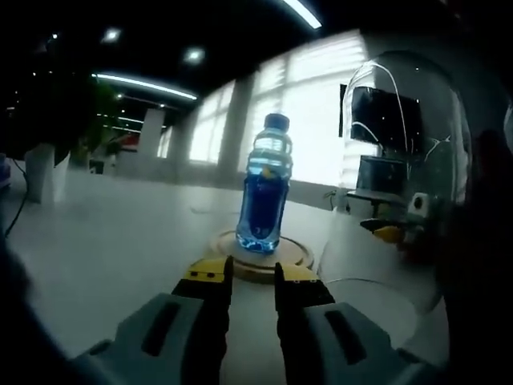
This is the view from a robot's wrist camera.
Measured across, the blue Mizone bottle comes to 0.062 m.
